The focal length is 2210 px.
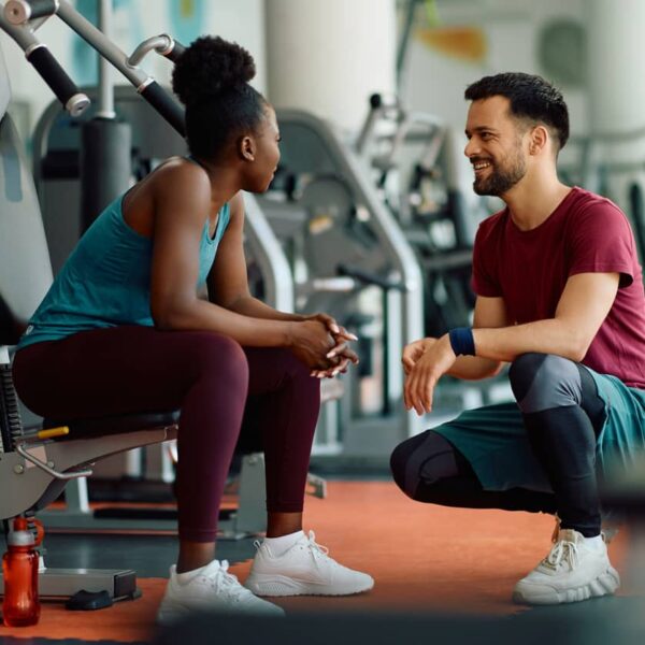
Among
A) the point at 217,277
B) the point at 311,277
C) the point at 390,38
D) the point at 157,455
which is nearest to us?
the point at 217,277

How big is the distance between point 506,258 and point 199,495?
35.6 inches

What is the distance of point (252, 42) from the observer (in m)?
13.6

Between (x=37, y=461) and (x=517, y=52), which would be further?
(x=517, y=52)

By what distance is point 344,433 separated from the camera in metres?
8.03

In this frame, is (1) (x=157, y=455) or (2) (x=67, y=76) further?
(1) (x=157, y=455)

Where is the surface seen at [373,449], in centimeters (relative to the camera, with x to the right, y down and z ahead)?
(18, 46, 790)

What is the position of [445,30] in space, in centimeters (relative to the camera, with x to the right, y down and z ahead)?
(115, -273, 2063)

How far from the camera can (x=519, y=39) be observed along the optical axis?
20.1 meters

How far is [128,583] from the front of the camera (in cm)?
401

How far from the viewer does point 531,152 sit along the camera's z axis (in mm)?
3939

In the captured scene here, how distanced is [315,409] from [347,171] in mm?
4131

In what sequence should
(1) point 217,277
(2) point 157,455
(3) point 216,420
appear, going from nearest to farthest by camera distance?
(3) point 216,420 < (1) point 217,277 < (2) point 157,455

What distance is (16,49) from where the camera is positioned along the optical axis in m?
8.26

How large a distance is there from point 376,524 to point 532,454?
1.95 metres

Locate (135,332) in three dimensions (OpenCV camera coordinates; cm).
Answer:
(-30, 2, 359)

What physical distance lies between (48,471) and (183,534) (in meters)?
0.37

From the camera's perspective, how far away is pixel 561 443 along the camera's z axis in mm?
3577

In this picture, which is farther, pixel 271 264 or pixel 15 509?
pixel 271 264

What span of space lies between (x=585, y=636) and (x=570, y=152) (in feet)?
60.5

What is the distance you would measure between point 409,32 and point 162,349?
879 centimetres

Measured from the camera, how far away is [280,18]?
11.0 meters

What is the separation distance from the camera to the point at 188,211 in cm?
354
